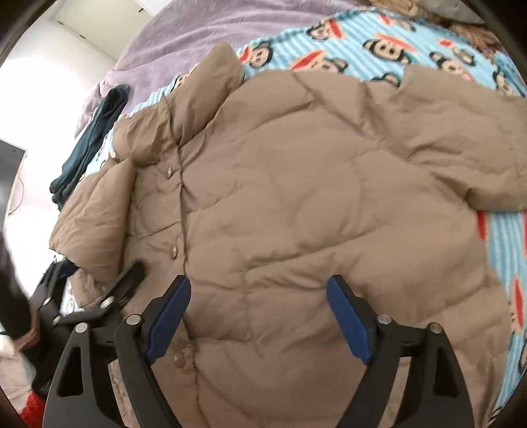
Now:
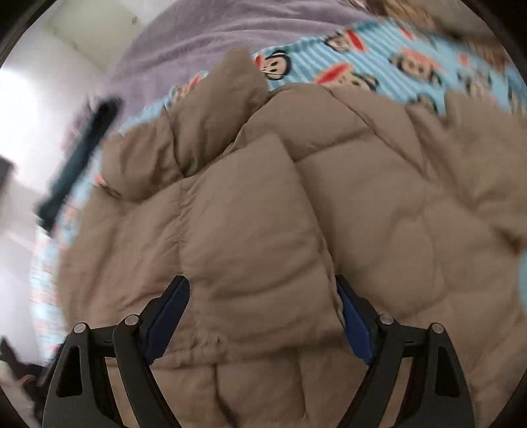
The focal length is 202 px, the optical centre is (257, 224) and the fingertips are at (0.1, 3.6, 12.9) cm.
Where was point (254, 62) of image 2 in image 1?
[243, 53]
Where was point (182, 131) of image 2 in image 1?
[176, 111]
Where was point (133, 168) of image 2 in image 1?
[139, 142]
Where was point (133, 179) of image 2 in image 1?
[139, 151]
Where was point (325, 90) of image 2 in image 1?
[291, 73]
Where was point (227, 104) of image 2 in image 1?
[209, 89]
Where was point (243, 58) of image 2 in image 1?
[224, 51]
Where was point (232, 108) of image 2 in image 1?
[213, 92]
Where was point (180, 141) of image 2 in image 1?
[174, 119]
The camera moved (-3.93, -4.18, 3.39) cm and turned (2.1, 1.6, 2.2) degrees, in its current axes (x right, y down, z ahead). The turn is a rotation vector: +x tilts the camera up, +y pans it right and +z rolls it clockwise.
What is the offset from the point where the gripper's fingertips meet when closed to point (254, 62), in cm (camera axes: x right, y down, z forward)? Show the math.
In image 1: (243, 53)
Lens distortion: too large to triangulate
Depth ≈ 15.3 cm
Right of the camera ≈ -0.4 cm
Down from the camera ≈ -16.1 cm
From the fingertips = (right, down, depth) − fingertips = (-0.4, -16.1, 15.3) − (0.1, 3.6, 12.9) = (-0.5, -19.7, 2.4) cm
Between the fingers? no
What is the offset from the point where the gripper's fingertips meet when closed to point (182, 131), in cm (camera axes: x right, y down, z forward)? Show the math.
In image 1: (176, 111)
Lens distortion: too large to triangulate
Depth ≈ 17.0 cm
Right of the camera ≈ -7.2 cm
Down from the camera ≈ -9.0 cm
From the fingertips = (right, down, depth) − fingertips = (-7.2, -9.0, 17.0) − (0.1, 3.6, 12.9) = (-7.3, -12.6, 4.1) cm
Between the fingers? no
